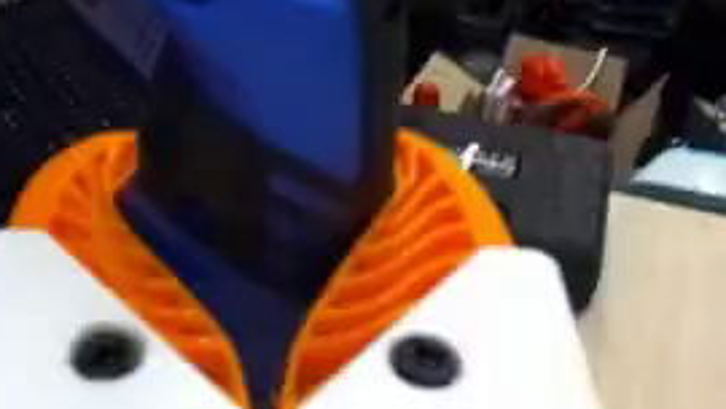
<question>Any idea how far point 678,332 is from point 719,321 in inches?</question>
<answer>1.5 inches</answer>
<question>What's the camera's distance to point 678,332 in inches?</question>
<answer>30.0 inches</answer>
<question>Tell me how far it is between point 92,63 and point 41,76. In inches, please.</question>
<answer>2.2 inches</answer>
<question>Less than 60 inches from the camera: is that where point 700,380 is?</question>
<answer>Yes</answer>
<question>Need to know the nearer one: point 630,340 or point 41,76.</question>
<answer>Point 630,340</answer>
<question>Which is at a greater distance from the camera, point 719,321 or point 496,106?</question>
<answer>Point 496,106</answer>
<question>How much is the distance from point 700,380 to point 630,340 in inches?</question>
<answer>2.0 inches</answer>
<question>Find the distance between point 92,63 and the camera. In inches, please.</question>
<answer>39.5 inches</answer>
